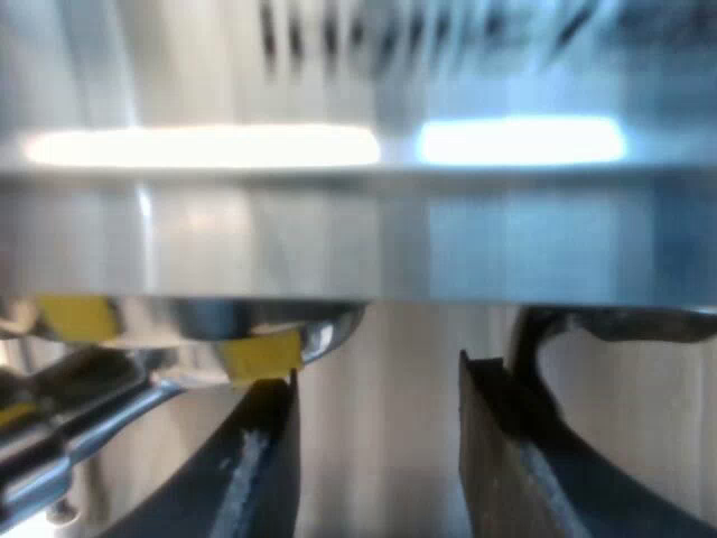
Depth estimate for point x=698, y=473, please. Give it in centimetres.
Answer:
21.2
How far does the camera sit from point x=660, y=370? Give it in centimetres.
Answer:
20.1
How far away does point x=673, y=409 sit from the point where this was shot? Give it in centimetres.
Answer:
20.5
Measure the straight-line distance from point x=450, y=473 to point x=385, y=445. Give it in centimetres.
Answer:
2.3
